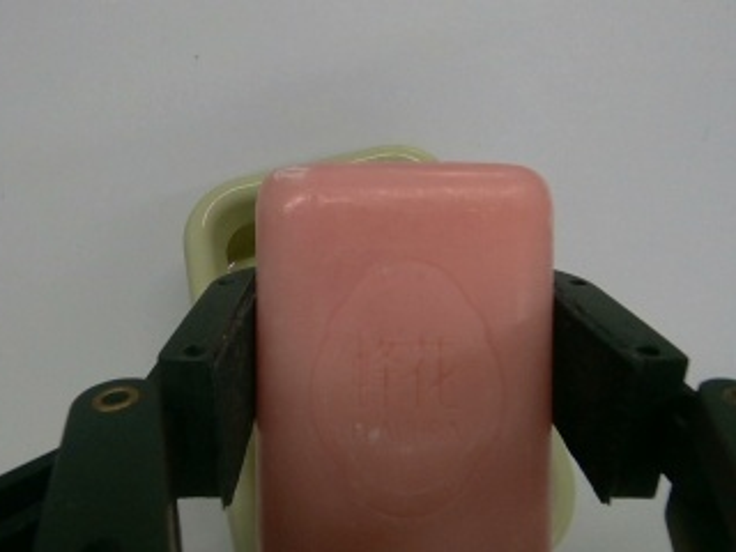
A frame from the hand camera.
> Find the pale yellow-green soap dish. Give the pixel, then the depth in inches.
215,219, 5.8 inches
> I need to know which of the point at 665,113 and the point at 318,422 is farther from the camera.
the point at 665,113
> Given 5.9 inches, is the point at 157,408 nearer the camera than that?
yes
